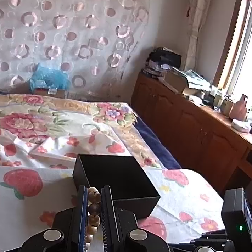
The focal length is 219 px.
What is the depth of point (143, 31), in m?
2.114
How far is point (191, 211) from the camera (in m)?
0.435
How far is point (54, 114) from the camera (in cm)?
134.0
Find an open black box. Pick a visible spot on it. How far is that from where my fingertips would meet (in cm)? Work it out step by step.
Where the fingertips would meet: pixel (93, 195), depth: about 13.1 cm
Open black box: pixel (119, 181), depth: about 46.6 cm
Ahead = object depth - fingertip depth = 46.6 - 13.1 = 33.5 cm
Right of the fingertips: about 5.6 cm
Down from the fingertips: about 5.8 cm
Straight-line distance = sqrt(ahead^2 + right^2 + down^2) = sqrt(33.5^2 + 5.6^2 + 5.8^2) = 34.5 cm
